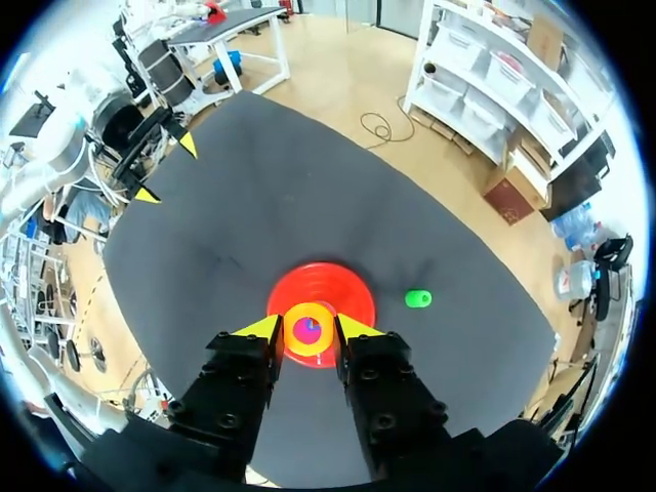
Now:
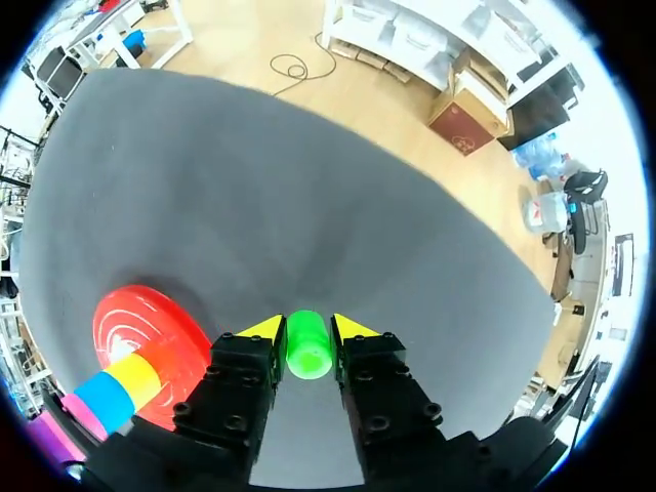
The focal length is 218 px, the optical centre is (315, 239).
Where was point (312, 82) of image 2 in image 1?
[394, 144]
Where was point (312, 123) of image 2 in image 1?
[434, 203]
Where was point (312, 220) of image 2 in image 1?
[431, 248]
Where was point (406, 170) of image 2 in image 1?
[470, 232]
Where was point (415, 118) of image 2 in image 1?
[473, 187]
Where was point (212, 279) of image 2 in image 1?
[384, 266]
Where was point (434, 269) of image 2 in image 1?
[477, 280]
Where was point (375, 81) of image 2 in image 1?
[444, 150]
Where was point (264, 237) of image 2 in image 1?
[412, 251]
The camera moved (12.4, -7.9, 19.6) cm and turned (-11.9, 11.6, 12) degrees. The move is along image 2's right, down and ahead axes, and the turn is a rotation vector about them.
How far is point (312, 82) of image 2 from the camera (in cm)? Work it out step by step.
In image 1: (394, 144)
Lens distortion: too large to triangulate
Depth ≈ 98.1 cm
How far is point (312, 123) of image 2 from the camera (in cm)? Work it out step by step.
In image 1: (434, 203)
Lens distortion: too large to triangulate
Depth ≈ 17.2 cm
